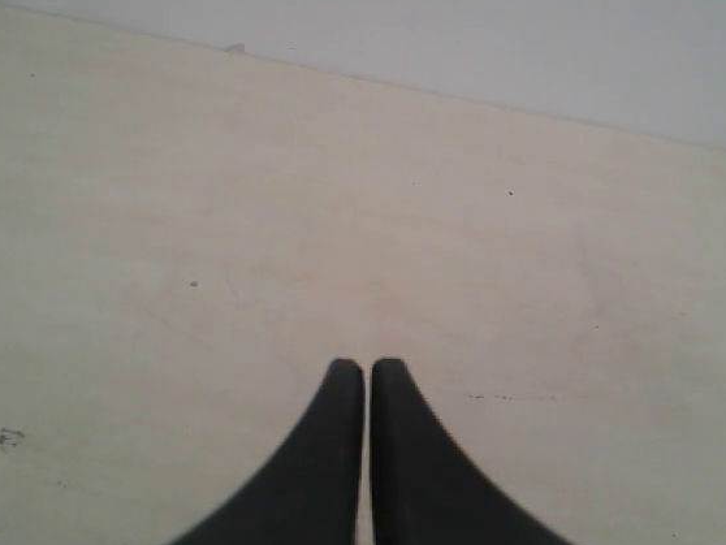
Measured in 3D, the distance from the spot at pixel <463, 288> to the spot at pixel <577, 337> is 7.8 cm.
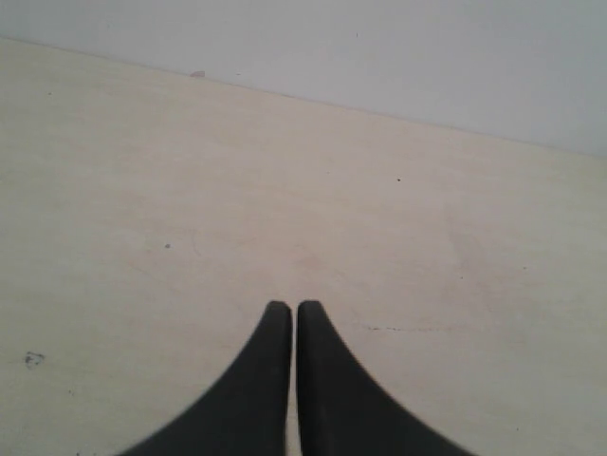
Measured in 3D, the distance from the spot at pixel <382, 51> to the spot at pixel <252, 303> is 40.0 cm.
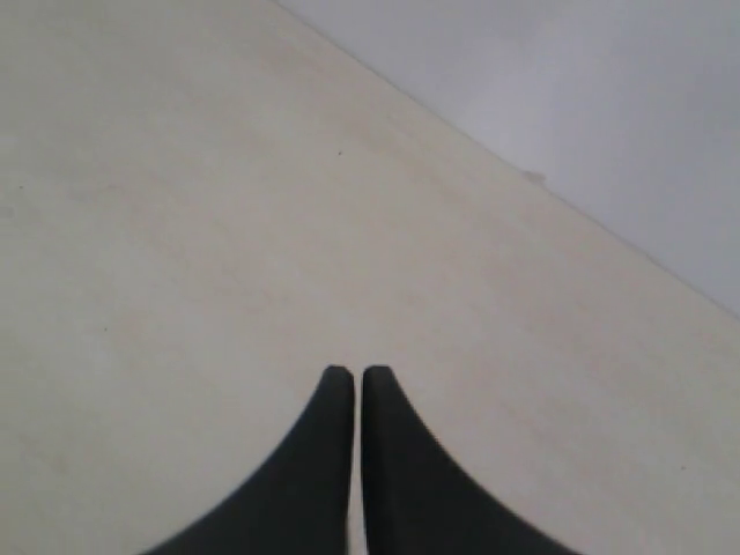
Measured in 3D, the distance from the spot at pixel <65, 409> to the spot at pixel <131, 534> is 7.5 cm.
